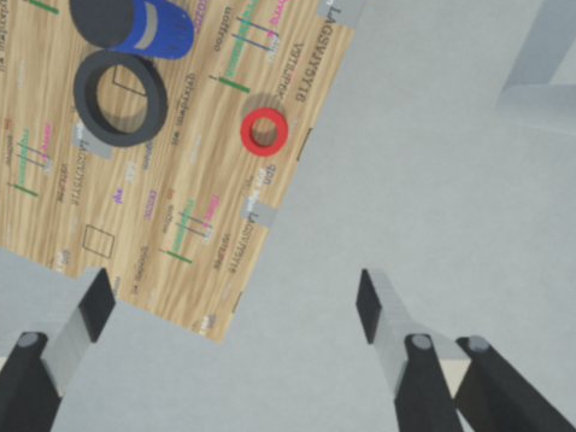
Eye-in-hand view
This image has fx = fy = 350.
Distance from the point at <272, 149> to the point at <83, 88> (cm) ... 22.4
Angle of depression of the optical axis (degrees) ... 69
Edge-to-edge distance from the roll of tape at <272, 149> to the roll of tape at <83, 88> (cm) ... 9.2
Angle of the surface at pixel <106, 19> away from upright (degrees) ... 90
